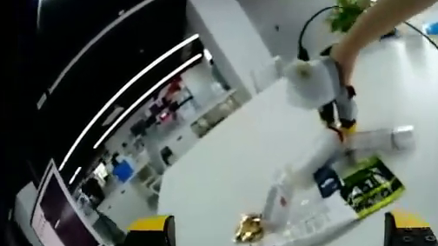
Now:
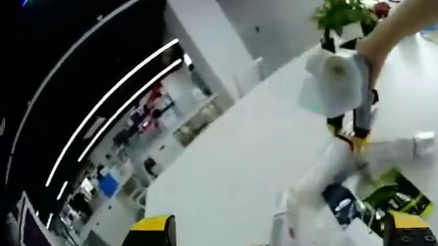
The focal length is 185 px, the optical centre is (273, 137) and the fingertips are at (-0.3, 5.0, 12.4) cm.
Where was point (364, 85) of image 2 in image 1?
[335, 83]
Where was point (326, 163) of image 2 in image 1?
[317, 148]
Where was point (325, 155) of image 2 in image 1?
[318, 143]
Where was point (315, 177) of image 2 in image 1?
[309, 161]
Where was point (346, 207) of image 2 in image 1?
[329, 184]
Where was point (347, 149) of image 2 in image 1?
[337, 138]
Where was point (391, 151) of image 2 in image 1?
[374, 140]
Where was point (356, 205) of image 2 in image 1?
[338, 183]
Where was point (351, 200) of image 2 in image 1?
[334, 179]
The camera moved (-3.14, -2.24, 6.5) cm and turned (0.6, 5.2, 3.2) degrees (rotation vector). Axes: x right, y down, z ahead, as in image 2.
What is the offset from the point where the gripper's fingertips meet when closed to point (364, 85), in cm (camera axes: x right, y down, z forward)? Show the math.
Match in image 1: (335, 83)
Lens distortion: too large to triangulate
Depth ≈ 19.1 cm
Right of the camera ≈ 10.6 cm
Down from the camera ≈ -6.1 cm
From the fingertips = (right, down, depth) - fingertips = (10.6, -6.1, 19.1) - (-0.3, 5.0, 12.4) = (10.9, -11.1, 6.7) cm
Between the fingers? no
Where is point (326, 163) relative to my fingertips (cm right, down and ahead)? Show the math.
Match in image 1: (317, 148)
Lens distortion: small
With the camera's turn undone = (317, 148) rotated by (-0.6, -5.2, -3.2) degrees = (300, 148)
Shift in x = 300 - 326 = -26 px
Pixels from centre = 300 - 273 = 27 px
Depth = (focal length × move right - pixels from centre × move ahead) / shift = (185 × (-3.14) - 27 × 6.5) / (-26) = (-580.9 - 175.5) / (-26) = -756.4 / (-26) = 29.1 cm
Right of the camera ≈ 8.5 cm
Down from the camera ≈ 4.3 cm
From the fingertips = (right, down, depth) - fingertips = (8.5, 4.3, 29.1) - (-0.3, 5.0, 12.4) = (8.8, -0.7, 16.7) cm
Between the fingers? no
